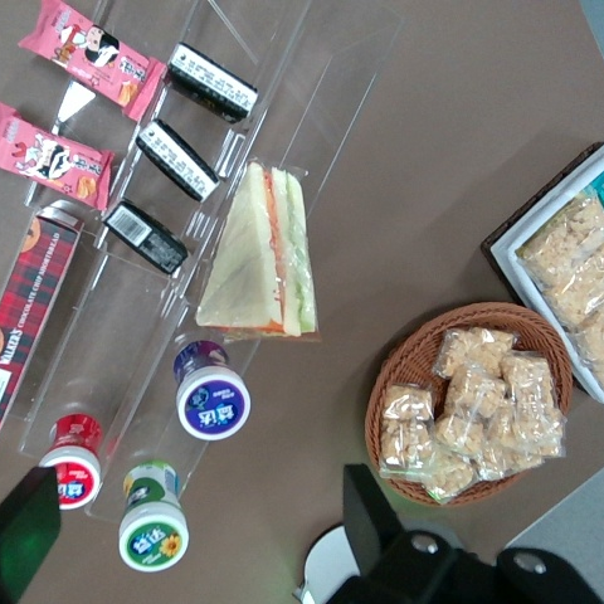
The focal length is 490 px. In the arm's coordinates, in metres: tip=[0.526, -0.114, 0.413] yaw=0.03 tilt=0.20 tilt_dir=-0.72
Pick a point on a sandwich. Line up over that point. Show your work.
Sandwich: pixel (259, 288)
Spot straight below the gripper: (173, 255)
Error right in the picture ≈ 0.054 m
Error up in the picture ≈ 0.013 m (measured parallel to the ground, though from here the point appears below the landing spot)
Picture right, in the arm's axes = (cos(yaw), sin(yaw)) = (cos(0.03), sin(0.03)) = (1.000, 0.030)
Picture up, in the arm's axes = (-sin(yaw), cos(yaw)) = (-0.030, 1.000)
Move = error right × picture right + error up × picture up = 0.054 × (1.000, 0.030) + 0.013 × (-0.030, 1.000) = (0.054, 0.015) m
Goal = tip + move = (0.526, -0.114) + (0.054, 0.015) = (0.580, -0.099) m
Length of the move = √(0.054² + 0.015²) = 0.056 m
Lined up to begin with (within 0.02 m)? 0.056 ≥ 0.02, so no
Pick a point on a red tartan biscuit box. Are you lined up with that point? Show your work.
Red tartan biscuit box: pixel (47, 252)
Spot straight below the gripper: (173, 255)
Error right in the picture ≈ -0.111 m
Error up in the picture ≈ 0.026 m
Picture right, in the arm's axes = (cos(yaw), sin(yaw)) = (cos(0.03), sin(0.03)) = (1.000, 0.030)
Picture up, in the arm's axes = (-sin(yaw), cos(yaw)) = (-0.030, 1.000)
Move = error right × picture right + error up × picture up = -0.111 × (1.000, 0.030) + 0.026 × (-0.030, 1.000) = (-0.112, 0.023) m
Goal = tip + move = (0.526, -0.114) + (-0.112, 0.023) = (0.414, -0.091) m
Length of the move = √((-0.112)² + 0.023²) = 0.114 m
Lined up (within 0.02 m)? 0.114 ≥ 0.02, so no
